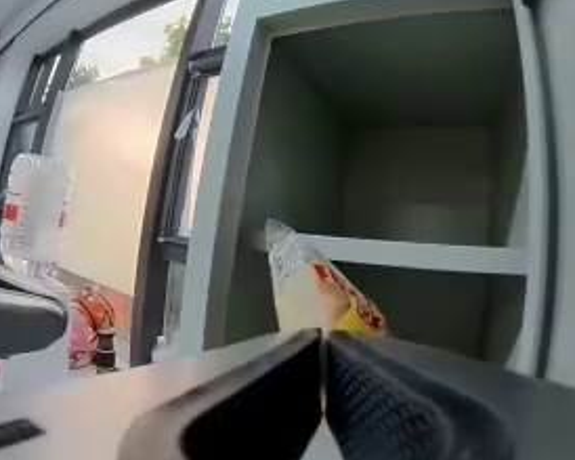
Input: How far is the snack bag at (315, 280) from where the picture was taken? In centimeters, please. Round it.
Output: around 14 centimeters
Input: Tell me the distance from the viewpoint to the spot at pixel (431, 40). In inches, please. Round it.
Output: around 11 inches
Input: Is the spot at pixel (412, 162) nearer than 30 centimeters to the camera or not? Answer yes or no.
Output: no
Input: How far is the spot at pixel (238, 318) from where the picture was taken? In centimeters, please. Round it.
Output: around 31 centimeters
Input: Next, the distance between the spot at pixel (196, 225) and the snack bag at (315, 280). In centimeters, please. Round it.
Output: around 18 centimeters
